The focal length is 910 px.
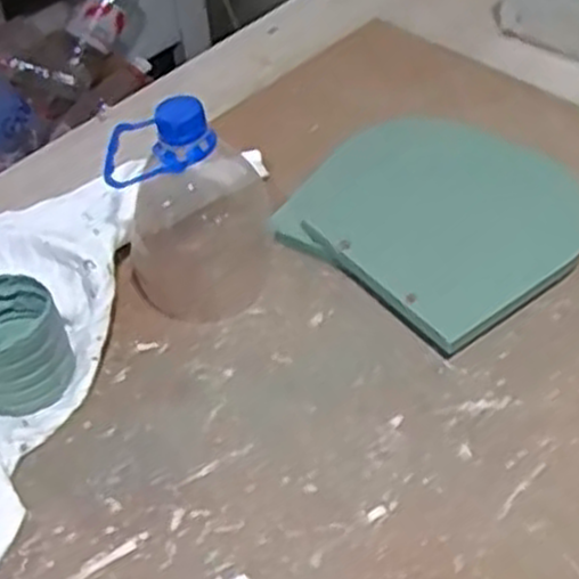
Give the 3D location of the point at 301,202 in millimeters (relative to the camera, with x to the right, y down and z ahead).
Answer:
(8, -63, 651)

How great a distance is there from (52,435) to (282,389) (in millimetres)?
144

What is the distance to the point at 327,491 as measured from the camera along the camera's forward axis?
51.8 centimetres

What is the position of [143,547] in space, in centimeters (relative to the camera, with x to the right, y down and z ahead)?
(-8.1, 14.3, 50.1)

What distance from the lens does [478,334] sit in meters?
0.581

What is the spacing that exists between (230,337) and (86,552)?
169mm

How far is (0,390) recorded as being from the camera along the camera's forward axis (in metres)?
0.547

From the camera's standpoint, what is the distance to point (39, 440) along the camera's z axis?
1.803 ft

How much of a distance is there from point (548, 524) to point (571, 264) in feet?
0.624

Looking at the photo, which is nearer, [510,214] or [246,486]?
[246,486]

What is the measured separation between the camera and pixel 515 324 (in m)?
0.589

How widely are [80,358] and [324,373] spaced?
0.157 metres

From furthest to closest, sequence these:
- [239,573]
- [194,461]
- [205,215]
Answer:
1. [205,215]
2. [194,461]
3. [239,573]

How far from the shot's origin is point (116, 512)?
517 millimetres

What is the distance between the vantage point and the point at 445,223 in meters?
0.630

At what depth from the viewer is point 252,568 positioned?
0.489 meters

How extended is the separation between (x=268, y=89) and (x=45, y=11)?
3.446ft

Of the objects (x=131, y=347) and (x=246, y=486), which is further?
(x=131, y=347)

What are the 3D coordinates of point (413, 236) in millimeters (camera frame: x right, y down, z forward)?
(84, -36, 625)

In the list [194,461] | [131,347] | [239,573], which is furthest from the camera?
[131,347]

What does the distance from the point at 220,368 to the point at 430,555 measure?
0.178 meters

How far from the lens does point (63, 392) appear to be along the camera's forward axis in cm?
56.9

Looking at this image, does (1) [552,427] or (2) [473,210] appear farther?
(2) [473,210]
